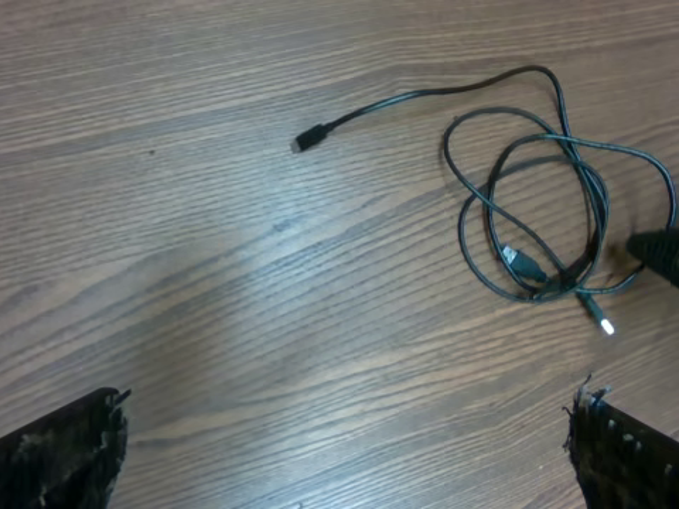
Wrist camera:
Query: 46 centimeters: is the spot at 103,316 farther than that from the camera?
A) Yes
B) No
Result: B)
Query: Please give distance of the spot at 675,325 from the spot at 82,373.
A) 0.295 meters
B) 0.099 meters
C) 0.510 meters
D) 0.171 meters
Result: C)
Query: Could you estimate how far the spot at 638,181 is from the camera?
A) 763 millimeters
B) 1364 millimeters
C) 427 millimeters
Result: C)
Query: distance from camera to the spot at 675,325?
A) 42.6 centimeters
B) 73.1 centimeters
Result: A)
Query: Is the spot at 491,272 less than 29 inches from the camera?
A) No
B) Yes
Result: B)
